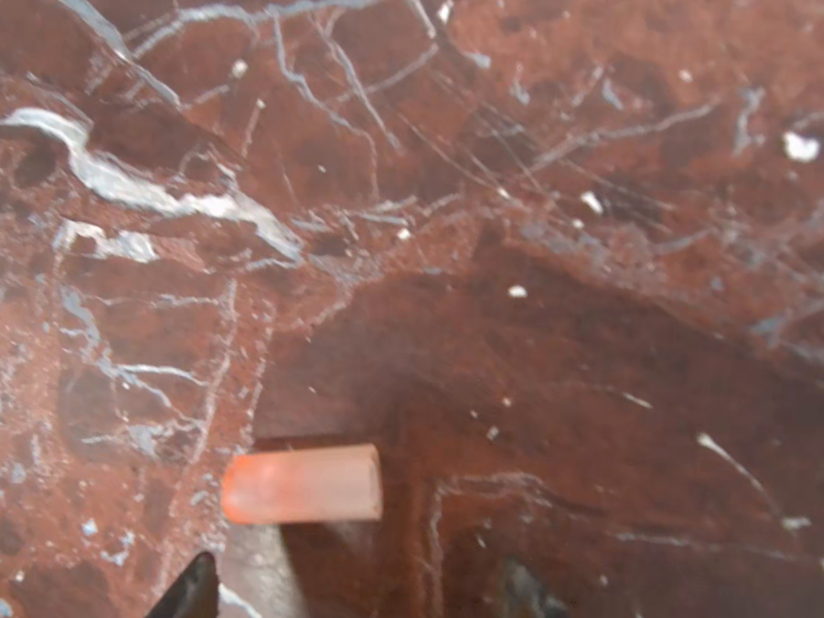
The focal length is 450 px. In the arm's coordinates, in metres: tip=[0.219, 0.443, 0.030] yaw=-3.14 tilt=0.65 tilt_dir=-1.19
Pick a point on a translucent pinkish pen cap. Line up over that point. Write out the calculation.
Translucent pinkish pen cap: at (307, 484)
Going straight down, the gripper lands at: (364, 545)
Offset right in the picture ≈ -0.011 m
Offset up in the picture ≈ 0.015 m
Picture right, in the arm's axes = (cos(yaw), sin(yaw)) = (cos(-3.14), sin(-3.14)) = (-1.000, -0.002)
Picture up, in the arm's axes = (-sin(yaw), cos(yaw)) = (0.002, -1.000)
Move = offset right × picture right + offset up × picture up = -0.011 × (-1.000, -0.002) + 0.015 × (0.002, -1.000) = (0.011, -0.015) m
New position = tip + move = (0.219, 0.443) + (0.011, -0.015) = (0.230, 0.428) m
Length of the move = √(0.011² + (-0.015)²) = 0.019 m
Lined up to begin with (within 0.02 m)? 0.019 < 0.02, so yes
